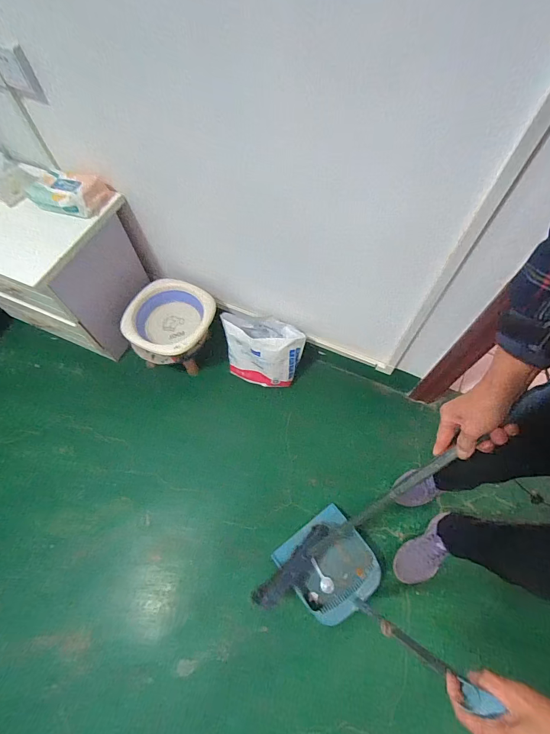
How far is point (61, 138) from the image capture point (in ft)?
3.045

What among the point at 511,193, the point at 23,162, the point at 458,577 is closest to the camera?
the point at 511,193

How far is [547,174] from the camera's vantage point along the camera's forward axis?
52.6 centimetres

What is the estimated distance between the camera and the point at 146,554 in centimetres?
102.6

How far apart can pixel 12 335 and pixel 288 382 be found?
41.60 inches

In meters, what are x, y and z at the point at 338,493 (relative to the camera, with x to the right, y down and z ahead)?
(0.199, 0.396, 1.091)

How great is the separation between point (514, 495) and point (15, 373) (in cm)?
166.0

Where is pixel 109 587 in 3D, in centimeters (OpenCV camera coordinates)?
(-46.5, 62.0, 98.3)

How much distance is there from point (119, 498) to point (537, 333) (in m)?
1.138

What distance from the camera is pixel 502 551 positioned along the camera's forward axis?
30.25 inches

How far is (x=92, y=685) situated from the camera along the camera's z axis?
894 mm

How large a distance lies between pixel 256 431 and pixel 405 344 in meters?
0.550

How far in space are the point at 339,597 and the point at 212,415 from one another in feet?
2.142

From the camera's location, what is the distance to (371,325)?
98.9cm

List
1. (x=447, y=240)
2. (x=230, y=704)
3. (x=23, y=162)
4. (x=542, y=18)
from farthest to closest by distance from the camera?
(x=23, y=162) → (x=230, y=704) → (x=447, y=240) → (x=542, y=18)

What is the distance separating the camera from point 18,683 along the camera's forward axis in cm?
89.5

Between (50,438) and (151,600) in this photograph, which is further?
(50,438)

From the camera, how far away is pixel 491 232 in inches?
25.10

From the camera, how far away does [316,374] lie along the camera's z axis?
1.256 m

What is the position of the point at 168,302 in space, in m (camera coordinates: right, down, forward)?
(-0.357, -0.218, 1.175)

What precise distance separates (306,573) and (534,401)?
809 mm

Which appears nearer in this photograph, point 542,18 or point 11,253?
point 542,18

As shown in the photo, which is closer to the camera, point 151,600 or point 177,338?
point 151,600
